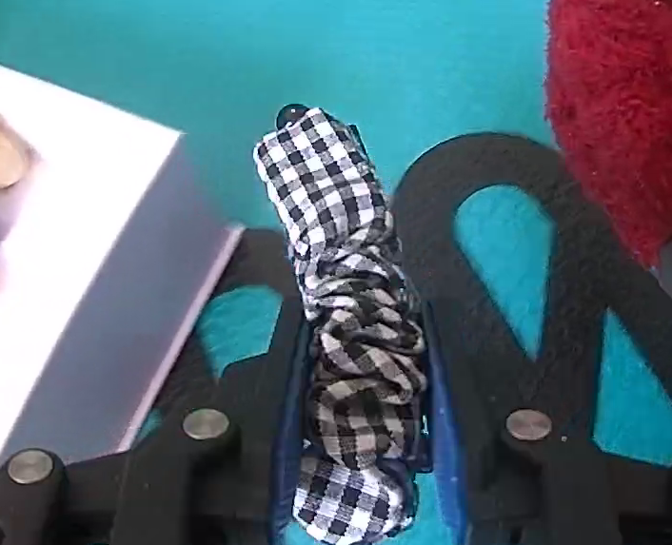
Which has more distance from the camera: the spot at pixel (247, 123) or the spot at pixel (584, 291)?

The spot at pixel (247, 123).

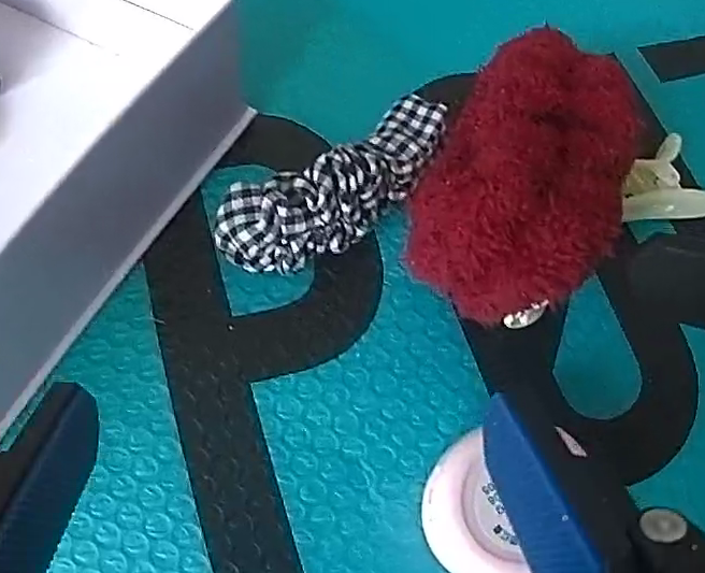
Which has more distance from the camera: the spot at pixel (437, 13) or the spot at pixel (25, 452)?

The spot at pixel (437, 13).

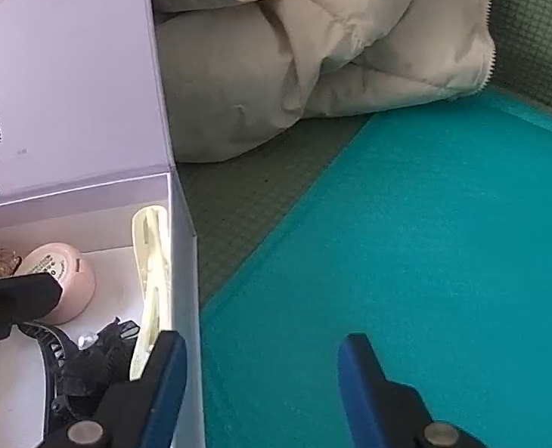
Which has more distance from the camera: the spot at pixel (324, 353) or the spot at pixel (316, 173)?

The spot at pixel (316, 173).

